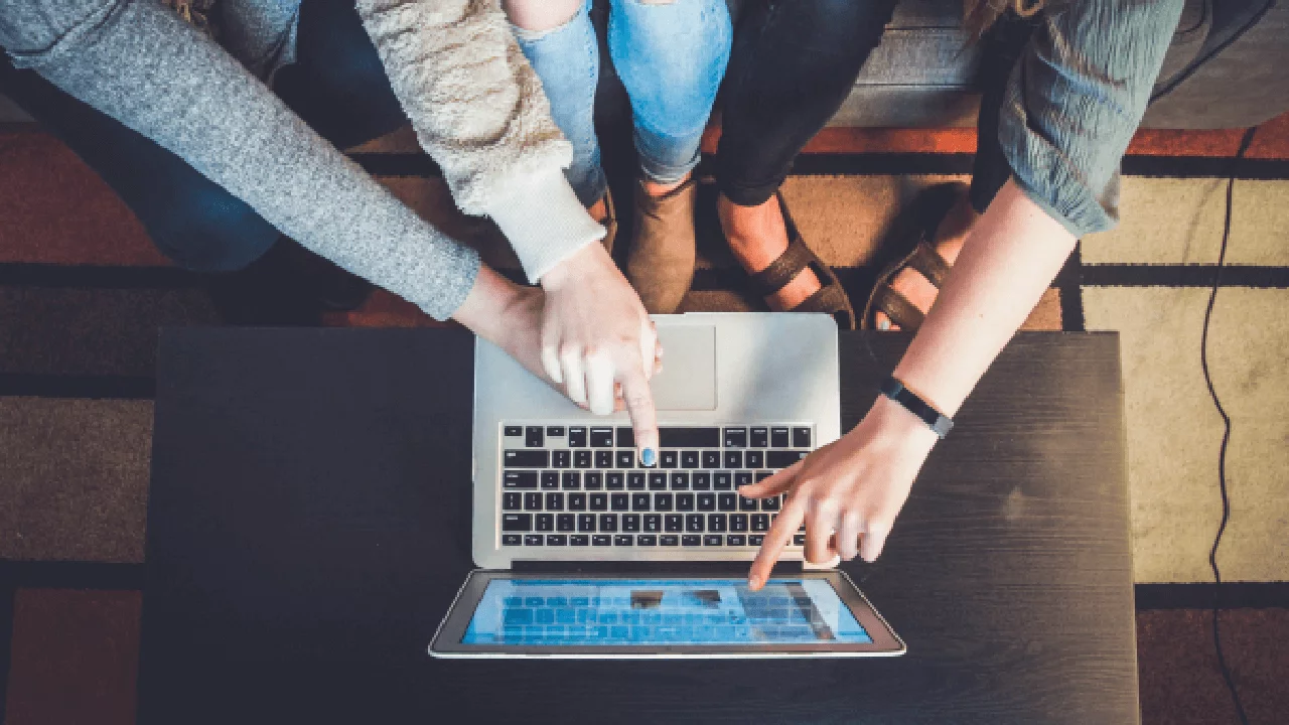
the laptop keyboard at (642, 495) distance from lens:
67.5 cm
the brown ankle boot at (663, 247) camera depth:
102.4 cm
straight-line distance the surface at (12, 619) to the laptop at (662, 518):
96.8 cm
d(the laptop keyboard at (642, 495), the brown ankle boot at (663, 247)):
42.9 cm
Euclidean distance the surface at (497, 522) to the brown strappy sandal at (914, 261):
66.4 cm
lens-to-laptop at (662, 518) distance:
67.4 cm
